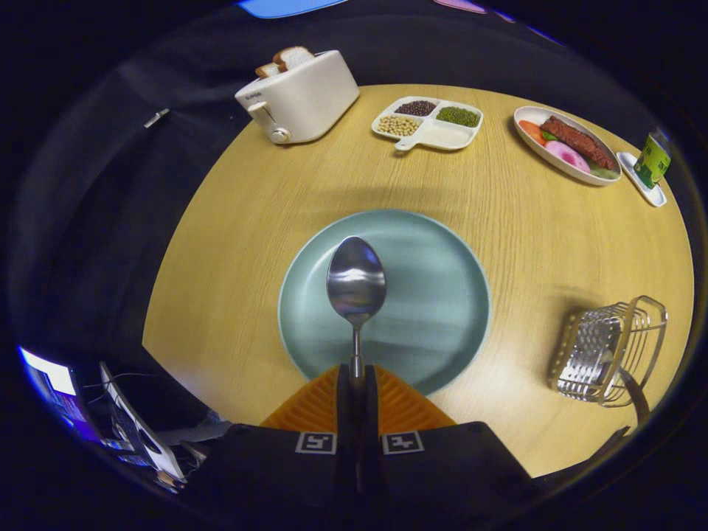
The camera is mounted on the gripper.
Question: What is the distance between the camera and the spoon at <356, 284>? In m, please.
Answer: 0.154 m

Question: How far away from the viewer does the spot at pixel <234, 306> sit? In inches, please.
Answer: 11.2 in

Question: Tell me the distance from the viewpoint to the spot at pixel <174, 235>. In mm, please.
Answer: 403 mm

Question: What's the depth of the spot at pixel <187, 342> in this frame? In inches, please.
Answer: 11.4 in

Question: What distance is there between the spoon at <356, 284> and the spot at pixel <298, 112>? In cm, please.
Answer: 32.7 cm

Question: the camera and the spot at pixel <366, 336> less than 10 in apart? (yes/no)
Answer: yes

